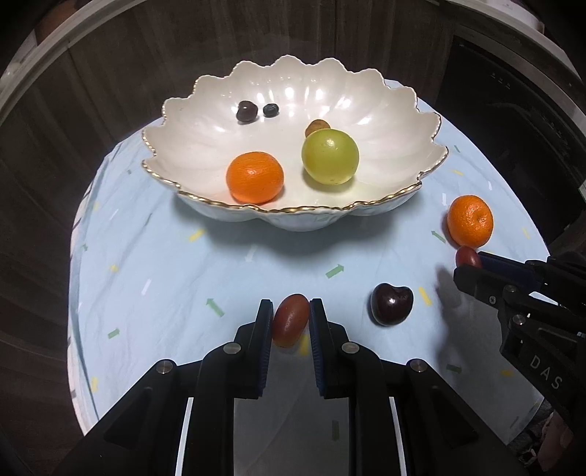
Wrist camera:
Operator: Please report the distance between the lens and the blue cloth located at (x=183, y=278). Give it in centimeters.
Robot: 16.2 centimeters
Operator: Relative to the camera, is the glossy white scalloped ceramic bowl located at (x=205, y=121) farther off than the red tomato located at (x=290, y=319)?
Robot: Yes
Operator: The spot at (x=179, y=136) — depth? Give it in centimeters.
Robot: 19.6 centimeters
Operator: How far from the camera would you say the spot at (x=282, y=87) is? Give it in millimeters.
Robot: 252 millimeters
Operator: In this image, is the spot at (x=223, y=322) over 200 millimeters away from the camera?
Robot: No
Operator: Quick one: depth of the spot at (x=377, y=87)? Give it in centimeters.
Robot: 21.4 centimeters
